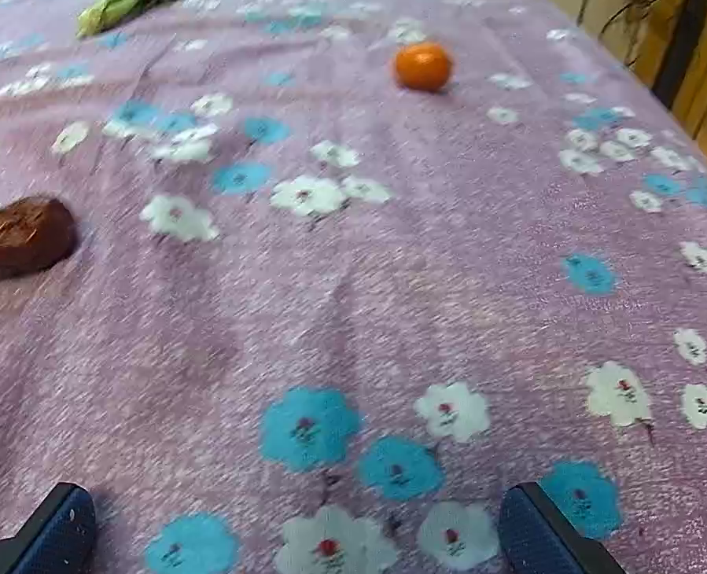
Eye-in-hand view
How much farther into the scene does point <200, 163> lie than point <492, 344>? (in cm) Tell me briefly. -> By about 4.1cm.
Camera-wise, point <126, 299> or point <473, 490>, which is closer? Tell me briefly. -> Looks like point <473, 490>.
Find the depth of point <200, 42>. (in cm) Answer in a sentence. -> I'd say 29.8cm.
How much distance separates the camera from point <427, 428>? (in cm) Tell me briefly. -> Maybe 12.3cm.
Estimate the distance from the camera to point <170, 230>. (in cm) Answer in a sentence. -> Point <170, 230> sits about 15.8cm away.
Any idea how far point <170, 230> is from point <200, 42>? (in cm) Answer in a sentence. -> The distance is about 21.2cm.
